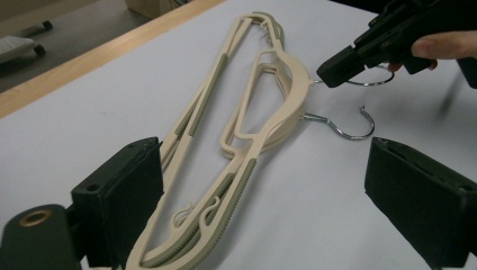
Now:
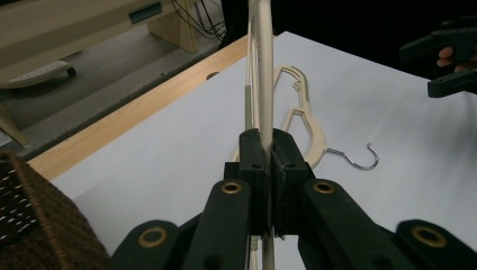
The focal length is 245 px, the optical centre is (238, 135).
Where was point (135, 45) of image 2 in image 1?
[112, 22]
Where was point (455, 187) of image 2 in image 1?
out of view
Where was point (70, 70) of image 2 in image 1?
[38, 48]
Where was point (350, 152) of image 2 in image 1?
[337, 118]
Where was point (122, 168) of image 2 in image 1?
[21, 144]
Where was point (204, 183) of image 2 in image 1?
hidden
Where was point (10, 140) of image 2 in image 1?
out of view
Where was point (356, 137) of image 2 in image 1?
[345, 99]
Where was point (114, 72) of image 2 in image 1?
[87, 51]
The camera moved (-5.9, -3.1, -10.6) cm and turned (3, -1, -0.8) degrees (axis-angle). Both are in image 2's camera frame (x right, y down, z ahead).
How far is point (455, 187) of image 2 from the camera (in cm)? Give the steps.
Match in image 1: out of view, so can't triangulate
Depth by eye ≈ 33.7 cm
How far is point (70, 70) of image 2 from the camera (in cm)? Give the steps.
Match in image 1: (38, 48)
Lens distortion: small
With the camera's turn undone = (38, 48) rotated by (-3, 1, 0.8) degrees = (49, 61)
Disparity in x = 49 − 70 = -21 px
Pixels from centre = 49 − 238 = -189 px
Depth = (focal length × move right − pixels from centre × move ahead) ÷ disparity = (245 × (-5.9) − (-189) × (-10.6)) ÷ (-21) = (-1445.5 − 2003.4) ÷ (-21) = -3448.9 ÷ (-21) = 164.2 cm
